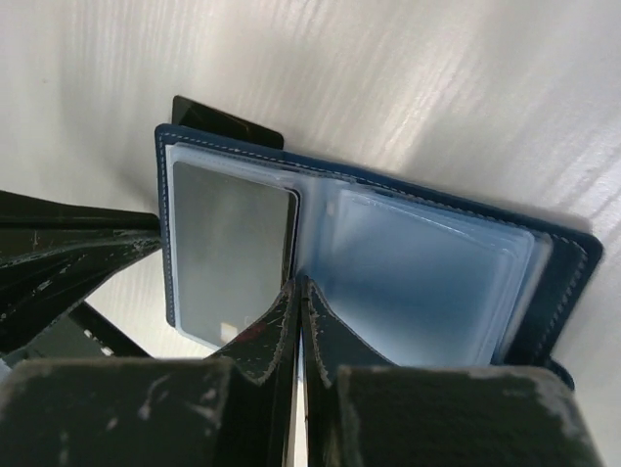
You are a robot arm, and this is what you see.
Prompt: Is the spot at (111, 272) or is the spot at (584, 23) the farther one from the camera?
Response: The spot at (111, 272)

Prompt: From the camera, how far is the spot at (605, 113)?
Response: 9.6cm

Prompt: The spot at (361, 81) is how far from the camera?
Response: 12.1cm

